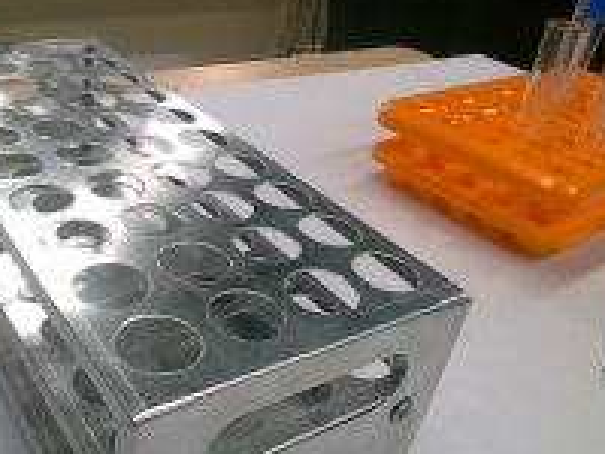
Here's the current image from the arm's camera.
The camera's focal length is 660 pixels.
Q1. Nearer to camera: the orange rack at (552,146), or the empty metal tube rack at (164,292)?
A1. empty metal tube rack

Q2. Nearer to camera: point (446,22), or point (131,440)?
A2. point (131,440)

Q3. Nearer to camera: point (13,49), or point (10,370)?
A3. point (10,370)

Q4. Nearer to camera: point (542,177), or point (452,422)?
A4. point (452,422)

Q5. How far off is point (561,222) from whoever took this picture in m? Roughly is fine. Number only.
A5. 0.36

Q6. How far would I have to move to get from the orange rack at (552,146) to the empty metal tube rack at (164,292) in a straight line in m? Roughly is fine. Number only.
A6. 0.29

